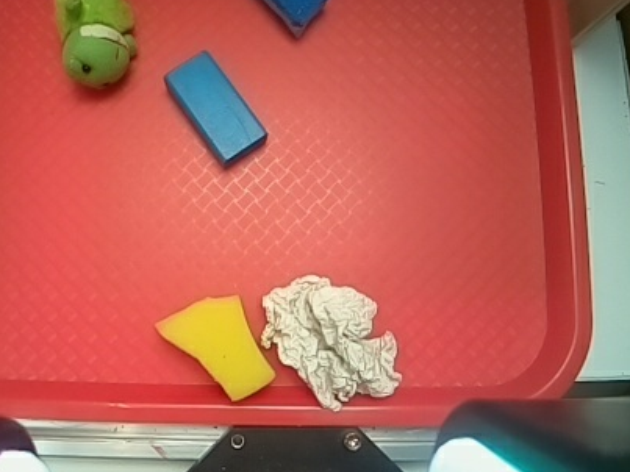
The spot at pixel (413,41) lies at a distance from the red tray @ (211,397) of about 9.3 in.
The camera sees the spot at pixel (386,443) at a depth of 11.3 in.
The red tray @ (211,397) has a depth from the camera of 10.4 in.
The scene depth at the spot at pixel (379,10) is 12.7 in.
The spot at pixel (91,377) sits 10.5 in from the camera.
From the lens, the spot at pixel (444,297) is about 11.9 in away.
